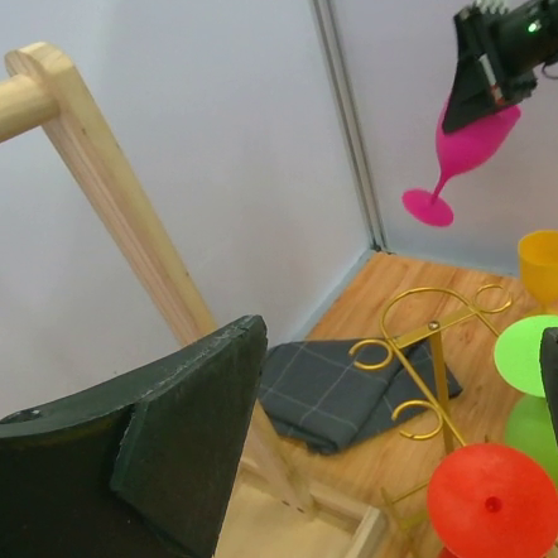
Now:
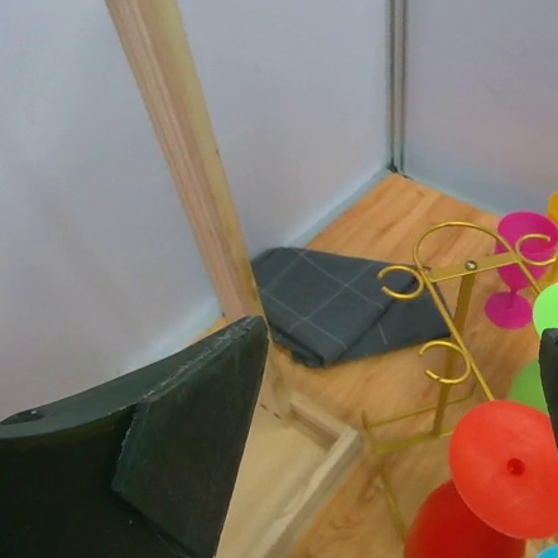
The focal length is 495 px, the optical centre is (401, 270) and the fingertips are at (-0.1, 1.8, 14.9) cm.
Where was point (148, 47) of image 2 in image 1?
[111, 201]
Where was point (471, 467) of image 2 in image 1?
[450, 515]
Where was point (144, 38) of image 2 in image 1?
[106, 195]
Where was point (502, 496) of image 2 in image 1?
[483, 536]
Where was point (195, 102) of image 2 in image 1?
[159, 238]
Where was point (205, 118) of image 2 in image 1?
[170, 248]
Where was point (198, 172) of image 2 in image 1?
[174, 295]
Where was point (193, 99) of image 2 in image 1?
[157, 235]
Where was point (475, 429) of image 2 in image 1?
[450, 477]
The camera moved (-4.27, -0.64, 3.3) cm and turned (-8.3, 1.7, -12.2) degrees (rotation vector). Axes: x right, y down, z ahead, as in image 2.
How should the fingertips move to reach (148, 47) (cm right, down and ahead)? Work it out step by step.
Match in image 1: (111, 201)
Lens distortion: small
Without the rotation = (111, 201) rotated by (8.3, -1.7, 12.2) degrees = (109, 58)
Parallax in x = 109 - 148 = -39 px
Pixels from centre = 109 - 401 = -292 px
Depth = (focal length * move right - pixels from centre * move ahead) / parallax = (495 * (-4.27) - (-292) * 3.3) / (-39) = (-2113.65 - (-963.6)) / (-39) = -1150.05 / (-39) = 29.5 cm
Right of the camera ≈ -15.3 cm
Down from the camera ≈ -13.5 cm
From the fingertips = (right, down, depth) - fingertips = (-15.3, -13.5, 29.5) - (-0.1, 1.8, 14.9) = (-15.2, -15.3, 14.6) cm
Between the fingers? no
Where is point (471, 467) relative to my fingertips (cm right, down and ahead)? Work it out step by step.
Match in image 1: (450, 515)
Lens distortion: small
Without the rotation = (450, 515) rotated by (8.3, -1.7, 12.2) degrees = (390, 434)
Parallax in x = 390 - 471 = -81 px
Pixels from centre = 390 - 401 = -11 px
Depth = (focal length * move right - pixels from centre * move ahead) / parallax = (495 * (-4.27) - (-11) * 3.3) / (-81) = (-2113.65 - (-36.3)) / (-81) = -2077.35 / (-81) = 25.6 cm
Right of the camera = (x - centre x) * depth / focal length = (471 - 401) * 25.6 / 495 = 3.6 cm
Down from the camera = (y - centre y) * depth / focal length = (467 - 270) * 25.6 / 495 = 10.2 cm
From the fingertips = (right, down, depth) - fingertips = (3.6, 10.2, 25.6) - (-0.1, 1.8, 14.9) = (3.7, 8.4, 10.7) cm
Between the fingers? no
